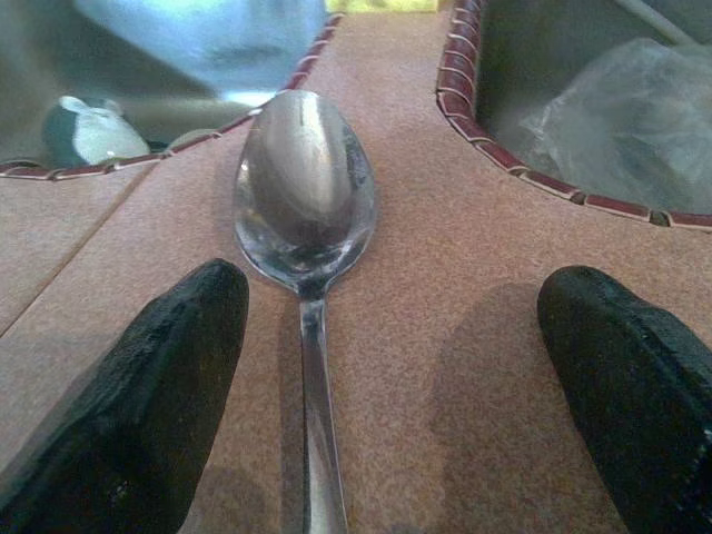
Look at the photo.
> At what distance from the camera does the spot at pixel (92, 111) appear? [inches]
15.2 inches
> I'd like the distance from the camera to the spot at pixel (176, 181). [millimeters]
155 millimeters
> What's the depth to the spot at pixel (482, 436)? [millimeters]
87 millimeters
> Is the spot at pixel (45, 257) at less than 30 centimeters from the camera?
yes
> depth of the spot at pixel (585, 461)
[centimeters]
8.2 centimeters
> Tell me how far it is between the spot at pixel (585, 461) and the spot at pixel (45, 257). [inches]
5.9 inches
